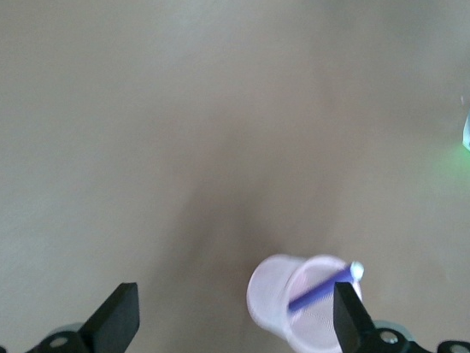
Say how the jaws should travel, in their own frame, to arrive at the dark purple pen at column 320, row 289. right: 2.5 inches, then down: 2.0 inches, then forward: 4.1 inches
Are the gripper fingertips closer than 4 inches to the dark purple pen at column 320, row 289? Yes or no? no
